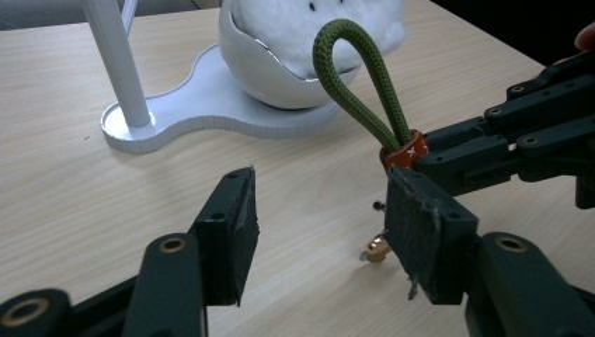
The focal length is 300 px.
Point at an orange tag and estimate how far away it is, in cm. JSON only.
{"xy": [402, 157], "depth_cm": 14.0}
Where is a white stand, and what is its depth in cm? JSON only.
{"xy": [206, 103], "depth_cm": 28.6}
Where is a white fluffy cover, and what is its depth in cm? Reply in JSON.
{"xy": [284, 23], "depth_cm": 23.0}
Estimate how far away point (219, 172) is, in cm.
25.4
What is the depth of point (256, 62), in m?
0.235
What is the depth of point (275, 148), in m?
0.284
